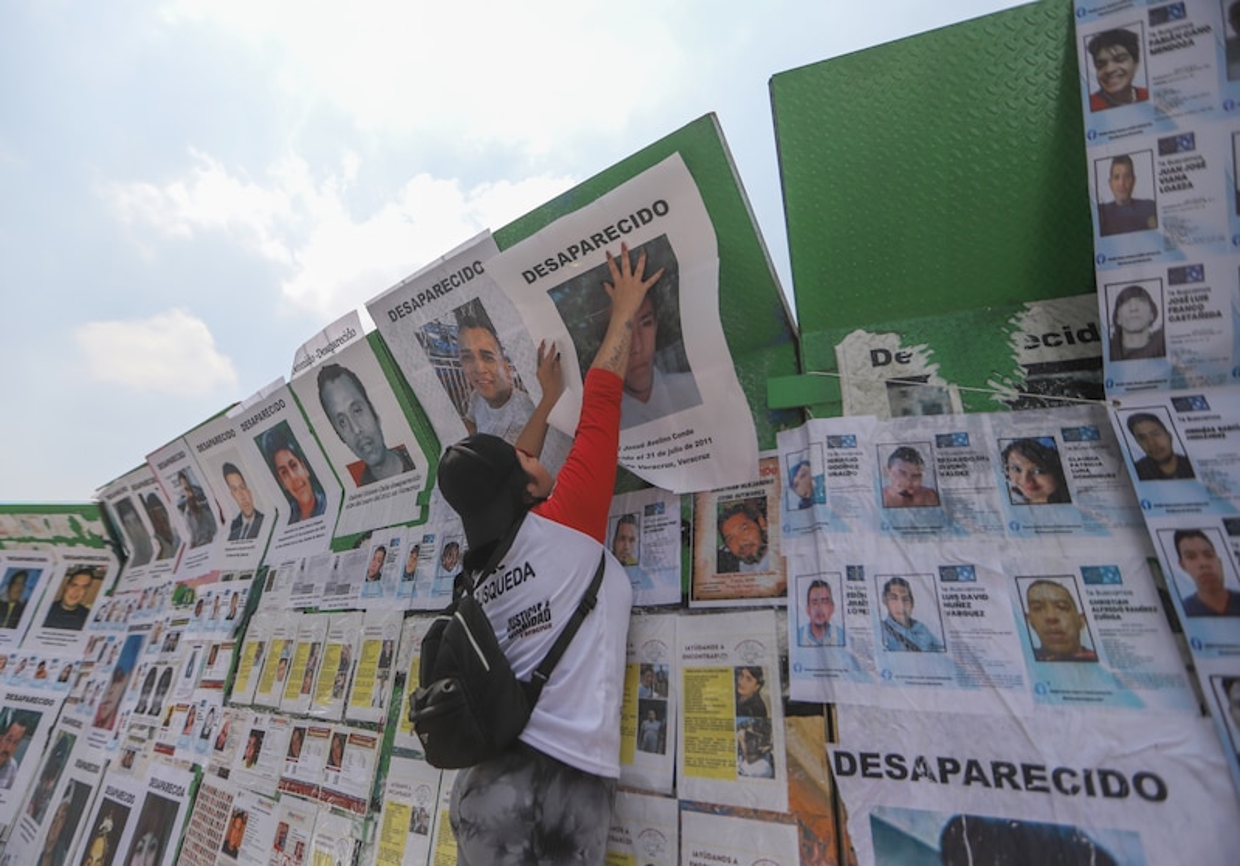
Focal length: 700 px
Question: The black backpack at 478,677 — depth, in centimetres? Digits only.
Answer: 113.9

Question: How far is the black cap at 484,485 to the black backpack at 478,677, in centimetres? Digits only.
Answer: 34.2

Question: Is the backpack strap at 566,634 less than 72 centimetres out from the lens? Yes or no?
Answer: No

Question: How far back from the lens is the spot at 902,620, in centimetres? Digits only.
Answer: 110.4

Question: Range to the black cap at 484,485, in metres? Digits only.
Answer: 1.303

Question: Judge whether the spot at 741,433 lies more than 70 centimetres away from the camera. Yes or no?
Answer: Yes

